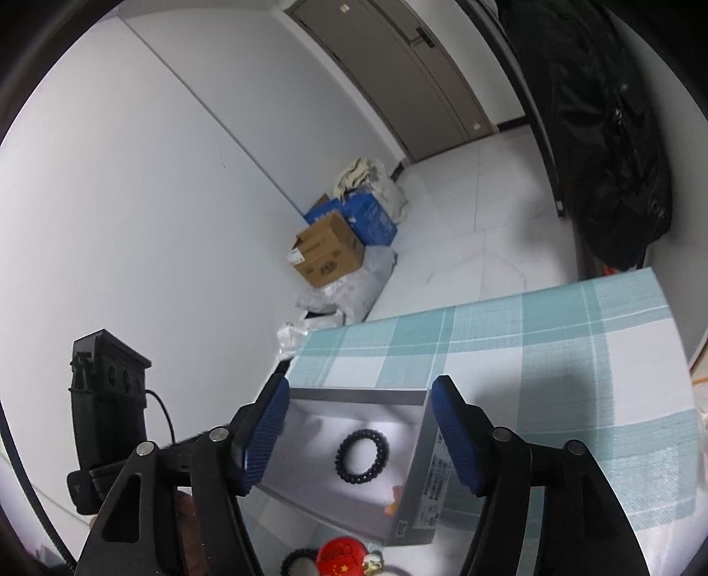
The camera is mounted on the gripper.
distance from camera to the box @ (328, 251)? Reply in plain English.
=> From the lens, the box @ (328, 251) is about 107.7 centimeters away.
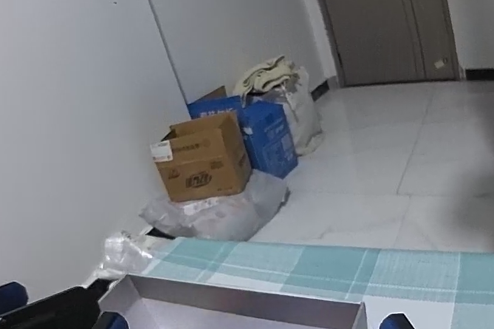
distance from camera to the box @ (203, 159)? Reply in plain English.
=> From the lens, the box @ (203, 159) is about 112.2 centimeters away.
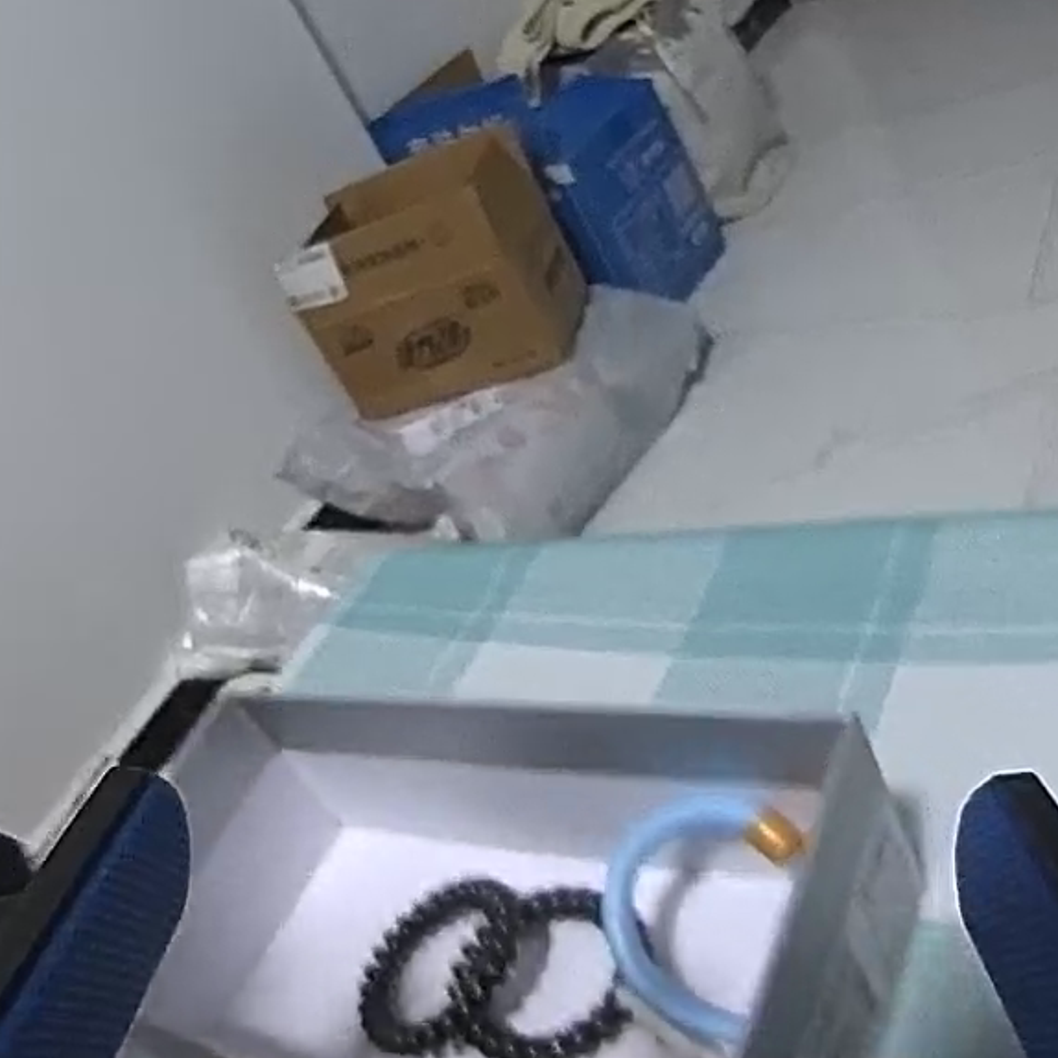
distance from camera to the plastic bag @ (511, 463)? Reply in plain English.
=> From the lens, the plastic bag @ (511, 463) is about 109.0 centimeters away.
